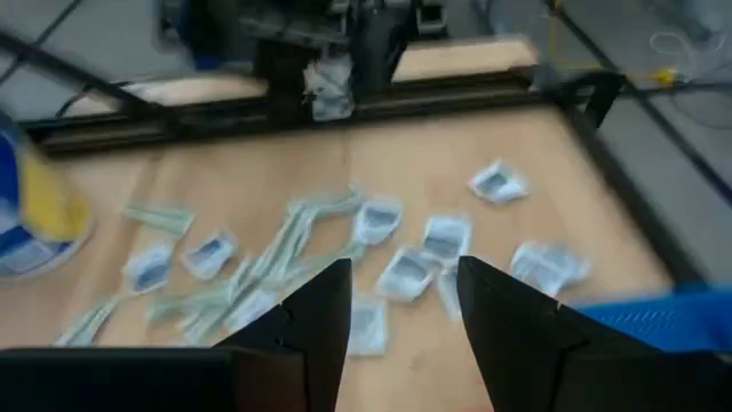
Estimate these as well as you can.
the white packet located at column 499, row 184 physical width: 4.8 cm.
the white packet located at column 499, row 184 z distance from camera: 41.6 cm.
